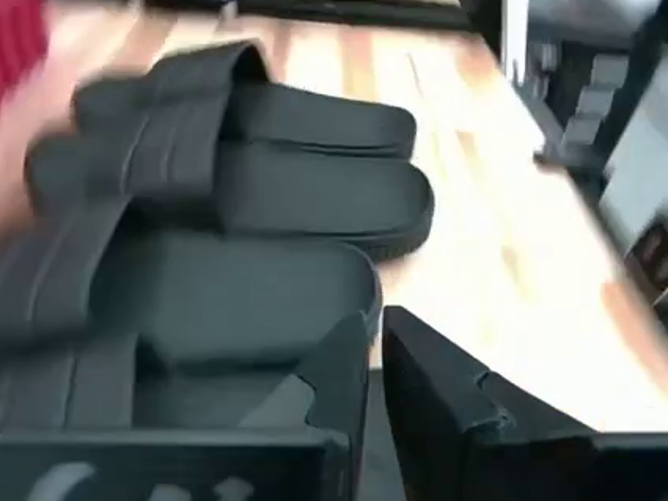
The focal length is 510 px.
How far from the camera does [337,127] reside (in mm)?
391

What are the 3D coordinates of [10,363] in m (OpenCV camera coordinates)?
(-0.140, 0.049, 0.219)

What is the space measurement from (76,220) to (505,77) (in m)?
0.478

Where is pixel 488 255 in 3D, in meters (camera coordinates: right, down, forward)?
(0.104, 0.003, 0.344)

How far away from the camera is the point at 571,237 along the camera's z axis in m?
0.362

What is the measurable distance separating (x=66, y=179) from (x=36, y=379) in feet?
0.467

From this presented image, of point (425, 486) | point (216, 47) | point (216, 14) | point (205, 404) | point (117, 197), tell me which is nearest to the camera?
point (425, 486)

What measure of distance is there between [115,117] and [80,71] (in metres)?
0.204

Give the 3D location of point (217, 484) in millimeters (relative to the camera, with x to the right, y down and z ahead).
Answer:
(-8, 16, 35)

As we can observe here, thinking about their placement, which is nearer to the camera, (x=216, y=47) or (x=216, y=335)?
(x=216, y=335)

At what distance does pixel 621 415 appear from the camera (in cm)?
25.9

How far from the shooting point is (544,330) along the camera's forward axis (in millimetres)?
298

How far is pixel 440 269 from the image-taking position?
33.3 cm

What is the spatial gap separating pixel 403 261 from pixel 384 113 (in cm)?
13.5

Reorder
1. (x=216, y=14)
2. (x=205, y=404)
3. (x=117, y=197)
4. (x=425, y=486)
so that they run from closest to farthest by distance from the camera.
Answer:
1. (x=425, y=486)
2. (x=205, y=404)
3. (x=117, y=197)
4. (x=216, y=14)

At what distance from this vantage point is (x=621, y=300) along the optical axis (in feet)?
1.045

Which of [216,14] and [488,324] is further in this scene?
[216,14]

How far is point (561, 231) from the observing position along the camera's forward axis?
1.202ft

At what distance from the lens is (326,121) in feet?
1.293

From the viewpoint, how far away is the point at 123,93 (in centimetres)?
37.5

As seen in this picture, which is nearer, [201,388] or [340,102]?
[201,388]

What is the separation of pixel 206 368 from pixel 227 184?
14.0 centimetres

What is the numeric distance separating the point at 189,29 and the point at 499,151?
40.0cm
